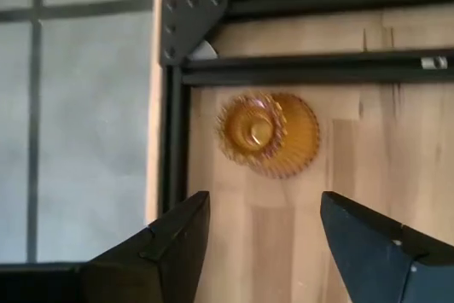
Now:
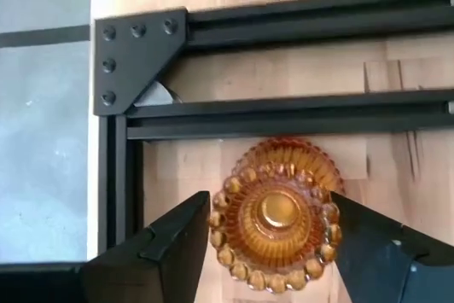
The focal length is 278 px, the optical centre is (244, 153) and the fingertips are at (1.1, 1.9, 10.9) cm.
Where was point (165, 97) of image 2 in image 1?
[211, 53]
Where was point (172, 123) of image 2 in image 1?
[215, 72]
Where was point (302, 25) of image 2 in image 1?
out of view
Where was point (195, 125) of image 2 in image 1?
[232, 73]
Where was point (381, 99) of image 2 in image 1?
[372, 56]
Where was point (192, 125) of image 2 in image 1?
[229, 73]
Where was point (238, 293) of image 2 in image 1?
[255, 196]
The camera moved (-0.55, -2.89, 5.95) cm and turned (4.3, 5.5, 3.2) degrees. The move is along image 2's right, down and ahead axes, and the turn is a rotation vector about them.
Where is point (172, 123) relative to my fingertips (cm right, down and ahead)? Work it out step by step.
Same point in image 1: (215, 72)
Lens distortion: small
Without the rotation = (215, 72) rotated by (-4.3, -5.5, -3.2) degrees = (185, 96)
Parallax in y = 96 − 123 = -27 px
Pixels from centre = 96 − 153 = -57 px
Depth = (focal length × move down − pixels from centre × move ahead) ÷ parallax = (278 × (-2.89) − (-57) × 5.95) ÷ (-27) = (-803.42 − (-339.15)) ÷ (-27) = -464.27 ÷ (-27) = 17.2 cm
Right of the camera = (x − centre x) × depth ÷ focal length = (172 − 244) × 17.2 ÷ 278 = -4.5 cm
Down from the camera = (y − centre y) × depth ÷ focal length = (123 − 153) × 17.2 ÷ 278 = -1.9 cm
From the fingertips = (right, down, depth) − fingertips = (-4.5, -1.9, 17.2) − (1.1, 1.9, 10.9) = (-5.6, -3.8, 6.3) cm
Is that point where the fingertips would close? no
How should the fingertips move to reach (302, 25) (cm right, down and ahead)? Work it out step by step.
Same point in image 1: out of view, so can't triangulate
Estimated depth ≈ 15.3 cm
Right of the camera = (x − centre x) × depth ÷ focal length = (302 − 244) × 15.3 ÷ 278 = 3.2 cm
Down from the camera = (y − centre y) × depth ÷ focal length = (25 − 153) × 15.3 ÷ 278 = -7.0 cm
From the fingertips = (right, down, depth) − fingertips = (3.2, -7.0, 15.3) − (1.1, 1.9, 10.9) = (2.1, -8.9, 4.4) cm
Is that point where the fingertips would close? no
